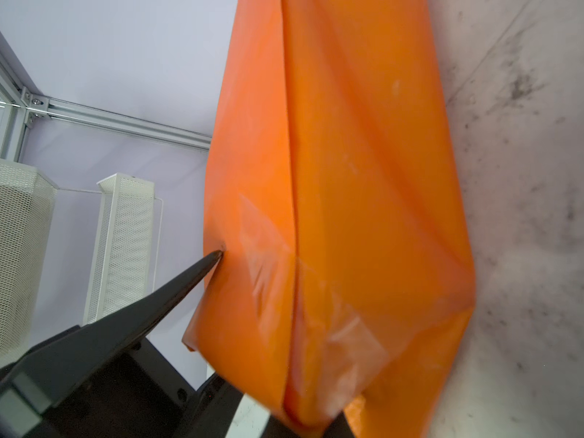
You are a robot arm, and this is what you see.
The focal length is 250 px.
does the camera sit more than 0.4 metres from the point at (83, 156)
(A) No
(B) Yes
B

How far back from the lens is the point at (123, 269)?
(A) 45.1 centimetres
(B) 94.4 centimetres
A

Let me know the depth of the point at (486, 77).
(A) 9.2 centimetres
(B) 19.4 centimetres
A

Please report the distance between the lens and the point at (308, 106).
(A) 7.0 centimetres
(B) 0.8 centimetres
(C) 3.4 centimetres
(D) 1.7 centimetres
A

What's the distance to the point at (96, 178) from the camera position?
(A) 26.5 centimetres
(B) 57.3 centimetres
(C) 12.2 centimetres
B

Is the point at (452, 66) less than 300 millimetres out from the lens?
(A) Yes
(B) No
A

